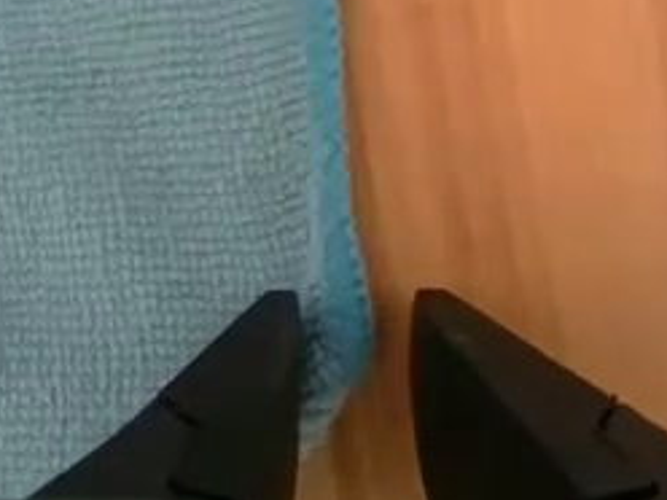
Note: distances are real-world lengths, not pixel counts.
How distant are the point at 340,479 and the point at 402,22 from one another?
0.200 ft

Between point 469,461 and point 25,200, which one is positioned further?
point 25,200

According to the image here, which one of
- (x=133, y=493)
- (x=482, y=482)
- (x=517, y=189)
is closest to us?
(x=133, y=493)

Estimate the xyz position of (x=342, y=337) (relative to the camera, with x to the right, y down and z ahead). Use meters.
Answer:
(0.001, 0.011, 0.115)

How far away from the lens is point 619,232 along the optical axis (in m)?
0.11

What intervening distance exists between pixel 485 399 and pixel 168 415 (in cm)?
2.8

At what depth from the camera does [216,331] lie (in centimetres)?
11.7

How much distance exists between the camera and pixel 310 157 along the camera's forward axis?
0.384 ft

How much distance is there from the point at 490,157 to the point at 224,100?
0.04 meters

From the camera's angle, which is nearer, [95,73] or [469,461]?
[469,461]

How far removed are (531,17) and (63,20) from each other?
6.6 cm

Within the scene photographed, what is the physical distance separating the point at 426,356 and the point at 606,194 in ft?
0.12

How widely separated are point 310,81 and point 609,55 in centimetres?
3.9

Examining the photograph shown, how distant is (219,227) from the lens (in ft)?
0.39

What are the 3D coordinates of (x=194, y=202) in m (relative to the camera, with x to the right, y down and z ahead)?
(-0.019, -0.007, 0.118)

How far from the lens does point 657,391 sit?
0.11m

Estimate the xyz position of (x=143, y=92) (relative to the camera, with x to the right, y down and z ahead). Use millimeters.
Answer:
(-27, -22, 120)

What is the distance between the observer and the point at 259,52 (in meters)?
0.12

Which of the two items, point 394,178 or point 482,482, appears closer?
point 482,482

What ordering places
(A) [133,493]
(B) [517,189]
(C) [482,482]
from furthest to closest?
(B) [517,189]
(C) [482,482]
(A) [133,493]

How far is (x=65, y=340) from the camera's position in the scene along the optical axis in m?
0.12

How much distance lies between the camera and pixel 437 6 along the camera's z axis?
117 millimetres

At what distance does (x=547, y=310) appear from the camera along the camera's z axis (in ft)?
0.37
